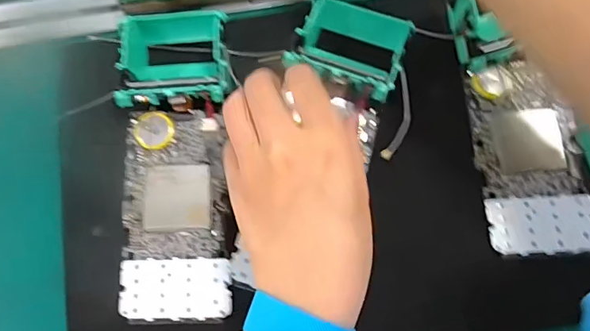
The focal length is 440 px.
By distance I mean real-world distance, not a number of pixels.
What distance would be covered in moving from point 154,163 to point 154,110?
0.03 metres

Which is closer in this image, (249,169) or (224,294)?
(249,169)

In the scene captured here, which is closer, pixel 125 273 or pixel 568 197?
pixel 125 273

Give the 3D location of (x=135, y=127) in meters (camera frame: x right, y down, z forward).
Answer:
(-0.104, -0.025, 0.281)

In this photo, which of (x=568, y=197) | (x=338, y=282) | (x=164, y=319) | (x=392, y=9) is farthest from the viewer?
(x=392, y=9)

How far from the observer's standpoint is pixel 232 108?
0.23 metres

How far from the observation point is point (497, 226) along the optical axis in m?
0.29

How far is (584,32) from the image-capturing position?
0.695ft

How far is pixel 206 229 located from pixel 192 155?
0.155ft

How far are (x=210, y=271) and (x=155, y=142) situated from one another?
89 millimetres

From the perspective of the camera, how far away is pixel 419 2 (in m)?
0.33

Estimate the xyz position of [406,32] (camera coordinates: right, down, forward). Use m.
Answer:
(0.070, -0.085, 0.284)

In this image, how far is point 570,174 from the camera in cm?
29.5

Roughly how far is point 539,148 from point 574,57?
92 millimetres

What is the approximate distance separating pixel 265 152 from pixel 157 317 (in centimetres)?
12.6

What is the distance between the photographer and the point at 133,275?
0.26m

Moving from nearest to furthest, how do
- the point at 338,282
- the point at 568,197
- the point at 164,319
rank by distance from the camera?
the point at 338,282
the point at 164,319
the point at 568,197

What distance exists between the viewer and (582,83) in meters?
0.22

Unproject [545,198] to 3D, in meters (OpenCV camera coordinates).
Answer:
(0.159, 0.021, 0.292)

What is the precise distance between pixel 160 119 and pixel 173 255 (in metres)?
0.09

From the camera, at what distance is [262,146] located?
0.21 metres

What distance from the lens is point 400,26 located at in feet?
0.94

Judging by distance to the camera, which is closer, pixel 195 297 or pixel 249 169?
pixel 249 169
